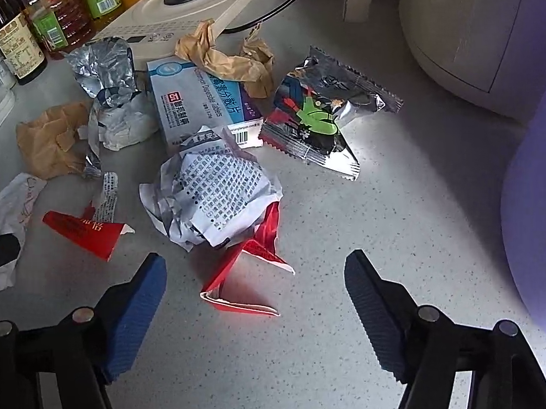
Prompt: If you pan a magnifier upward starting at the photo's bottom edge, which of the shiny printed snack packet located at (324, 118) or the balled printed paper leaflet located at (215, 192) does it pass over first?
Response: the balled printed paper leaflet

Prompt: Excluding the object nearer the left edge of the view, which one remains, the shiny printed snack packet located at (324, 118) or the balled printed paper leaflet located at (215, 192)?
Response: the shiny printed snack packet

